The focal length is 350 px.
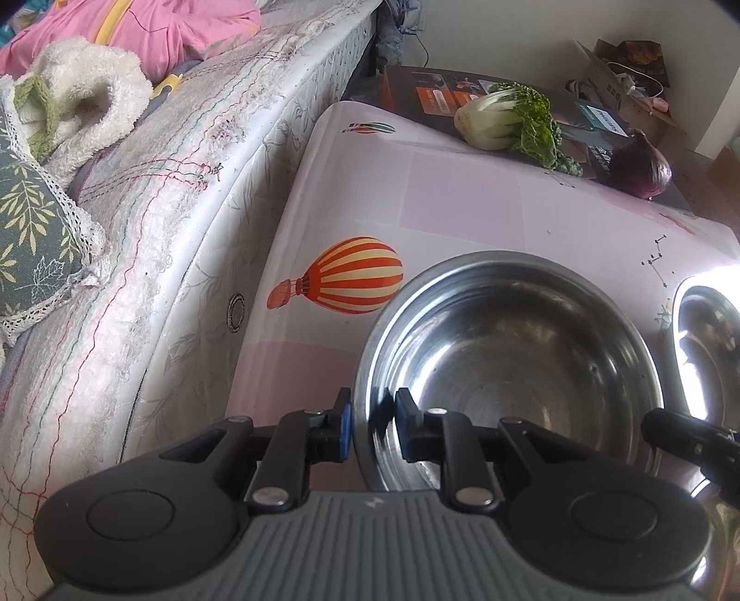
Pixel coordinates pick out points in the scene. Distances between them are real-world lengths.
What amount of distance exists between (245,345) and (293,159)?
342 millimetres

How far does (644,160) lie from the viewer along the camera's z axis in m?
0.320

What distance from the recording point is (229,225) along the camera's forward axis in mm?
310

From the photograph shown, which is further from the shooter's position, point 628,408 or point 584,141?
point 584,141

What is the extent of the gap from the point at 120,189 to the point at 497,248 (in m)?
0.286

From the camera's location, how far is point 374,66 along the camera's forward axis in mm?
1218

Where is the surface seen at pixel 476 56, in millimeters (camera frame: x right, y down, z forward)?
(478, -1193, 1203)

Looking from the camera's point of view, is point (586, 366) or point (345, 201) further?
point (345, 201)

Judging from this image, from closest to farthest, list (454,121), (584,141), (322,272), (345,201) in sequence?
(322,272) → (345,201) → (454,121) → (584,141)

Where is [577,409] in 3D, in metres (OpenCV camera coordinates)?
(0.115, 0.053, 0.164)

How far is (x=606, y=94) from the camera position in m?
1.010

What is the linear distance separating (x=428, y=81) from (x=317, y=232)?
1.430ft

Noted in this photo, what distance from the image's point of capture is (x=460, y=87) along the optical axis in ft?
1.599

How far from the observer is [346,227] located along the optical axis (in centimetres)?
24.9

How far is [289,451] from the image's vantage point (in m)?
0.076

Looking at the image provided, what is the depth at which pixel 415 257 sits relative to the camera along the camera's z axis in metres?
0.236

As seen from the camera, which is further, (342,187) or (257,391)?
(342,187)

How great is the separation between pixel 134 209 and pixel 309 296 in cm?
13.6

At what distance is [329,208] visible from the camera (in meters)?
0.266

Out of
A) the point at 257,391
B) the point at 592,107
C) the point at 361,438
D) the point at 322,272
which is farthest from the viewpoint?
the point at 592,107

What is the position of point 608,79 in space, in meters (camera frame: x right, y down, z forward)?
(1.022, -1.026, 0.959)

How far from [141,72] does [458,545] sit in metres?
0.485

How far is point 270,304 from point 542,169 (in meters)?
0.309
